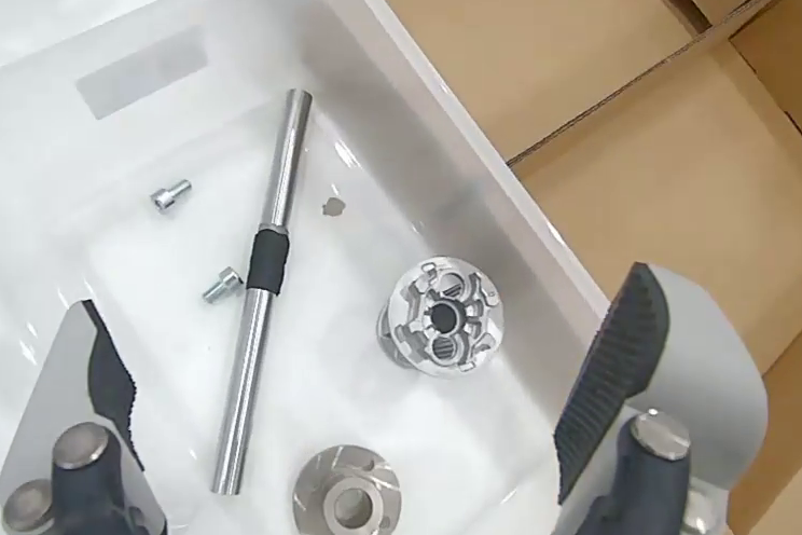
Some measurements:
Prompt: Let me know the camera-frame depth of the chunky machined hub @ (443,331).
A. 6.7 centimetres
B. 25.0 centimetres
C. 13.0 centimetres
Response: B

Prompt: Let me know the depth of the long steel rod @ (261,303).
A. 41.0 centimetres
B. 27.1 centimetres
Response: B

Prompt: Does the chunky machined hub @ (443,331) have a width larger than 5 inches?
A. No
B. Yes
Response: A

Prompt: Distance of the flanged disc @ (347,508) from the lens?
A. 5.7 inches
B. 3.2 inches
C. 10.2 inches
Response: C

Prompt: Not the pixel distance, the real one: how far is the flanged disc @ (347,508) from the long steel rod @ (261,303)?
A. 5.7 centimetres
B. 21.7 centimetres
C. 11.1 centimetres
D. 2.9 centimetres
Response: C

